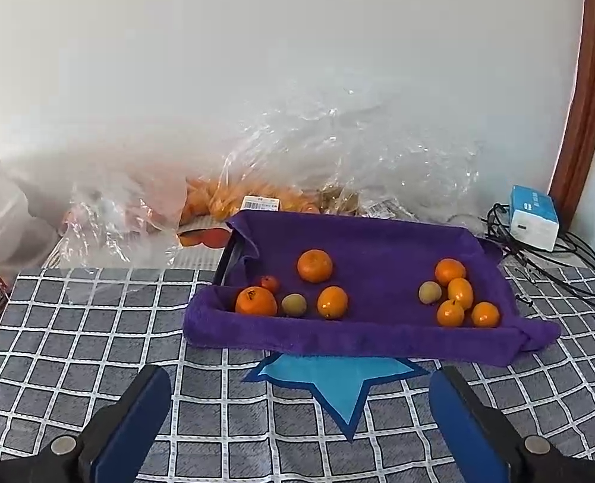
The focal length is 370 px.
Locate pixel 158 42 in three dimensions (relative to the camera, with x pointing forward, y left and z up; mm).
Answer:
(492, 220, 322)

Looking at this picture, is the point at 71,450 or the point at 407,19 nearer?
the point at 71,450

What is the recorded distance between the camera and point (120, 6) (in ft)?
1.47

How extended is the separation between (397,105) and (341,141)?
0.12 m

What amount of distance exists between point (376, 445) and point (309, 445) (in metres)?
0.06

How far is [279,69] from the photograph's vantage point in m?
0.54

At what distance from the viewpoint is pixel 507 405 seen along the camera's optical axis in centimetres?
28.7

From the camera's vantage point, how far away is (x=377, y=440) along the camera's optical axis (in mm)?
264

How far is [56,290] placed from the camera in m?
0.38

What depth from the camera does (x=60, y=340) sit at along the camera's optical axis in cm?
32.7

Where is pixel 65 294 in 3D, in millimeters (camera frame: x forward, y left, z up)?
(378, 283, -60)

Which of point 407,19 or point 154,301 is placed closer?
point 154,301

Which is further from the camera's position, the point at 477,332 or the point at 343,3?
the point at 343,3

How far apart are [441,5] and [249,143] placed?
1.321 feet

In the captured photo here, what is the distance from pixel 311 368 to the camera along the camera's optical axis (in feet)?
1.08

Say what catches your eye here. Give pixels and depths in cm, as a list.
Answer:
- checked tablecloth [246,481]: 22.9 cm
- purple towel [365,267]: 45.8 cm

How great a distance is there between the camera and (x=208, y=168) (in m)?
0.58

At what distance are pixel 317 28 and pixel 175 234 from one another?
0.38 meters
